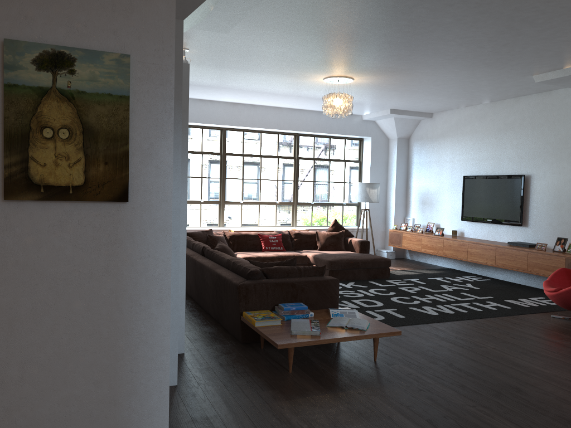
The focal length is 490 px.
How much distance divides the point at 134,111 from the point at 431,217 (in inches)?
337

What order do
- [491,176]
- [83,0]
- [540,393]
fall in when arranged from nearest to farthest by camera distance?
[83,0] → [540,393] → [491,176]

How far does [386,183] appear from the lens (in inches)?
421

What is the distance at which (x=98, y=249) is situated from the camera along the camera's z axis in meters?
2.04

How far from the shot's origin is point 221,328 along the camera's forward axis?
4.93 metres

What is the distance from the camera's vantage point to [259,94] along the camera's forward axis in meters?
8.34

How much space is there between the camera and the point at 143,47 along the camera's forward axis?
206 cm

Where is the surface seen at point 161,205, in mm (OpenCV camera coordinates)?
(-531, -35, 2127)

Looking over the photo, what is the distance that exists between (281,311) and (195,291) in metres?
1.90

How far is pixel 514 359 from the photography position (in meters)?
4.25

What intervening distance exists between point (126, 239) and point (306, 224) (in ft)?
27.6

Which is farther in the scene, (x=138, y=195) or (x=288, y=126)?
(x=288, y=126)

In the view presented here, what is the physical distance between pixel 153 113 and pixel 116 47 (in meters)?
0.30

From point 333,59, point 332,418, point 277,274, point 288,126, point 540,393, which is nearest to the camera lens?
point 332,418

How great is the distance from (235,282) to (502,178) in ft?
18.3

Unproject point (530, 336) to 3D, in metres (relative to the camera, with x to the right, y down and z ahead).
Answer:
(2.46, 1.23, 4.97)

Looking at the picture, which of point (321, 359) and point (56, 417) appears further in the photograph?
point (321, 359)

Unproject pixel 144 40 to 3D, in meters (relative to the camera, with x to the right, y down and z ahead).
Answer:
(-0.59, -0.72, 2.06)

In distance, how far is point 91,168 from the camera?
1978 mm

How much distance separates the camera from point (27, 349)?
195cm

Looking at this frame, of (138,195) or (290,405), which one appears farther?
(290,405)

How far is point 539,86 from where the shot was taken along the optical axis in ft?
23.4

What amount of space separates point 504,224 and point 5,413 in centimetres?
776
